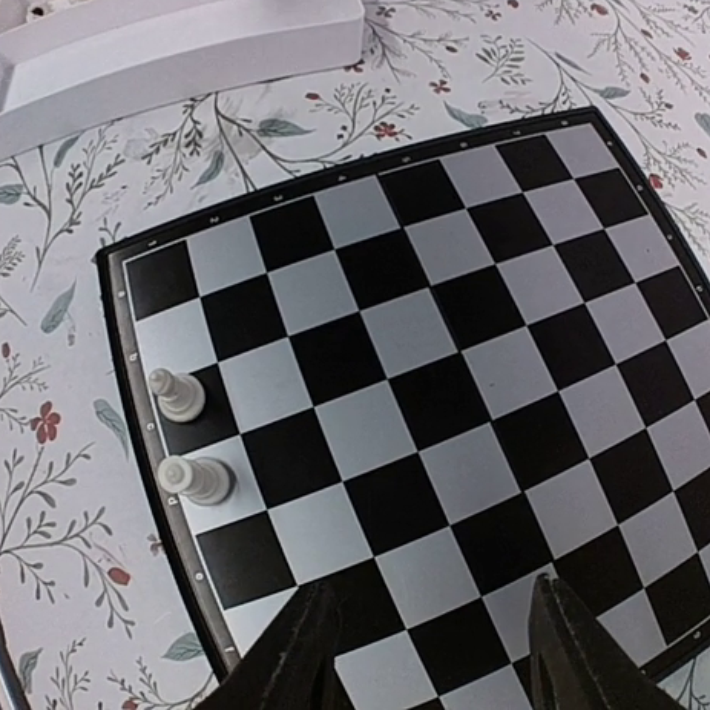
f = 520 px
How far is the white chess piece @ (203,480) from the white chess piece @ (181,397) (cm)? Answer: 3.6 cm
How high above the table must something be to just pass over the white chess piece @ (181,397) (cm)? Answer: 5.0 cm
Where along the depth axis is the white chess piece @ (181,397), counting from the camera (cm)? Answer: 18.3 cm
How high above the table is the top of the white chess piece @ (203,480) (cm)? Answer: 5.5 cm
